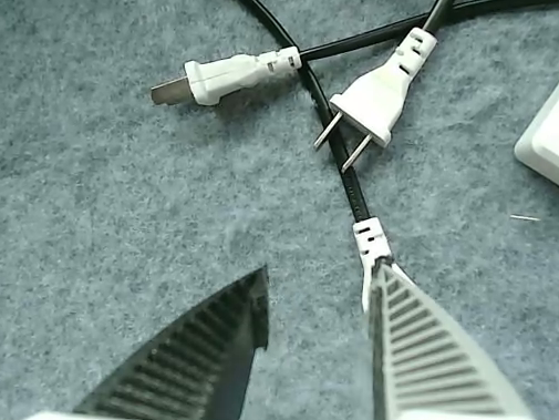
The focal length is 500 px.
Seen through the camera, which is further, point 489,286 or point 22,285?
point 22,285

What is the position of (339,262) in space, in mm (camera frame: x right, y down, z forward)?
(21, 18, 176)

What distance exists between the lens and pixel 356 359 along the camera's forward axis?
17.3 centimetres

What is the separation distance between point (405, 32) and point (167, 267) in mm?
121

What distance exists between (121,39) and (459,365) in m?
0.173

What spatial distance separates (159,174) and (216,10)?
0.066 meters

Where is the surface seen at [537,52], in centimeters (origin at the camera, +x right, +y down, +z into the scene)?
(8.5, -5.2, 16.4)

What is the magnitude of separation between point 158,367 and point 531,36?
154 mm

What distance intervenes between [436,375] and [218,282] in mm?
109

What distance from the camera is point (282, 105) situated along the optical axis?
0.183 m

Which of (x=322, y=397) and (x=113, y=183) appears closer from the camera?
(x=322, y=397)

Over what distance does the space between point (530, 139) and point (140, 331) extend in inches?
5.96

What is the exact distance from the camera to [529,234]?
16.3 cm

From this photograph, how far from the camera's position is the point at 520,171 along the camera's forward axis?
0.539ft

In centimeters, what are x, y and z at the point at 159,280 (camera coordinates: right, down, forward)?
(-4.6, 2.7, 19.1)

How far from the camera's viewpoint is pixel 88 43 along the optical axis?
203 mm

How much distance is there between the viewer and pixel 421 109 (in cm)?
17.2

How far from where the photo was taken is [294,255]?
180mm

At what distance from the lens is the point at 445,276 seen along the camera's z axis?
16.8cm

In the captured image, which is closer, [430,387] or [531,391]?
[430,387]

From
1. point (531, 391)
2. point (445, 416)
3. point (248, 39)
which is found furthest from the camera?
point (248, 39)

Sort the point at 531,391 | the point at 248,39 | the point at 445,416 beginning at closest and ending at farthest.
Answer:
the point at 445,416, the point at 531,391, the point at 248,39

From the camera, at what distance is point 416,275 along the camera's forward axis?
17.0 centimetres
